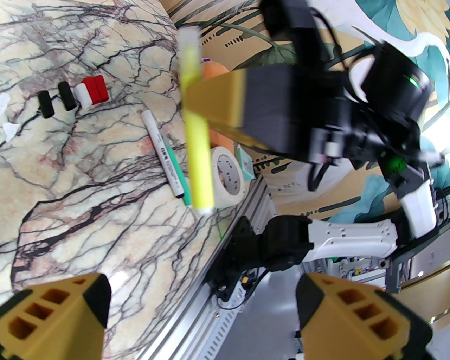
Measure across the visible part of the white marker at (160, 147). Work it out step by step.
Actual size ≈ 14.7 cm
Edge pixels: (145, 110), (181, 197)
Apparent size = √((181 − 145)² + (197 − 110)²) = 94 px
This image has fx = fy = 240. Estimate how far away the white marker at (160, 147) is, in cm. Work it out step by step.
Depth = focal length × actual size / apparent size = 240 × 14.7 / 94 = 37.5 cm
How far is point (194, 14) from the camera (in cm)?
57.1
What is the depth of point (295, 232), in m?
0.346
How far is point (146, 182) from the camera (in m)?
0.319
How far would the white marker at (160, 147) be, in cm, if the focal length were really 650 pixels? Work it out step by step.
Depth = focal length × actual size / apparent size = 650 × 14.7 / 94 = 101.6 cm
